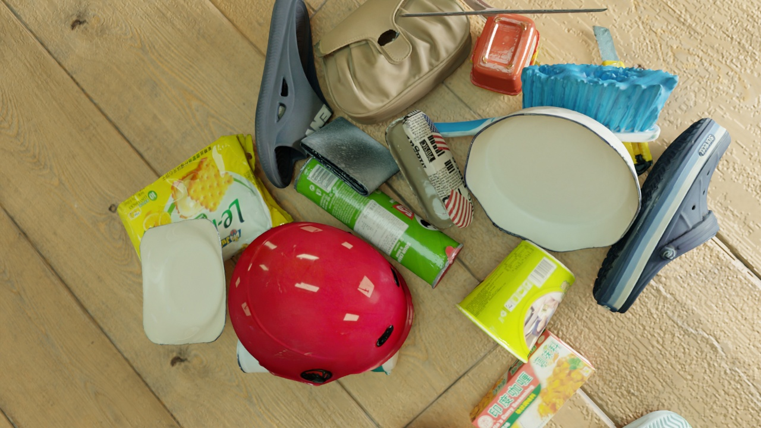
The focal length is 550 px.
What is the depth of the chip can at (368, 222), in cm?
73.8
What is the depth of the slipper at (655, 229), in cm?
63.5
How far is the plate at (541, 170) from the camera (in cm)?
64.3
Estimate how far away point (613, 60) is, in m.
0.680
